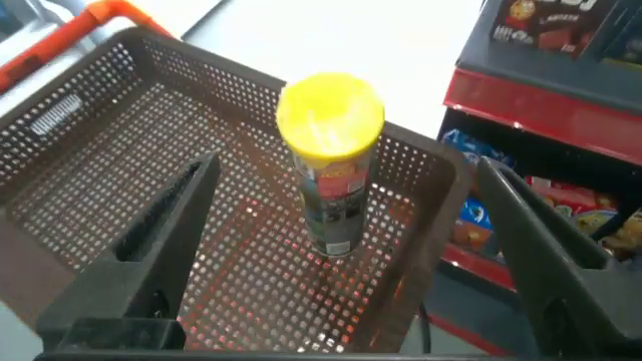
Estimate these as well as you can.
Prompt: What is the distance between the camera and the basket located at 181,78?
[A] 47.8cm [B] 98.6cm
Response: [A]

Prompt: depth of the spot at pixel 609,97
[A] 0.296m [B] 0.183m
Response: [A]

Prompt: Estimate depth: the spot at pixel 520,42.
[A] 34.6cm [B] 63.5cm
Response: [A]

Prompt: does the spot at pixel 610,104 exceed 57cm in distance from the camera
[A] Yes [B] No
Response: [B]

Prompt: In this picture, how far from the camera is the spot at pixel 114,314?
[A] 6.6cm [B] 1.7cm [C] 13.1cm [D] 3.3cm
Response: [A]

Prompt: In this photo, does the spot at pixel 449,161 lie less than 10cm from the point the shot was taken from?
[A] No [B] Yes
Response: [A]

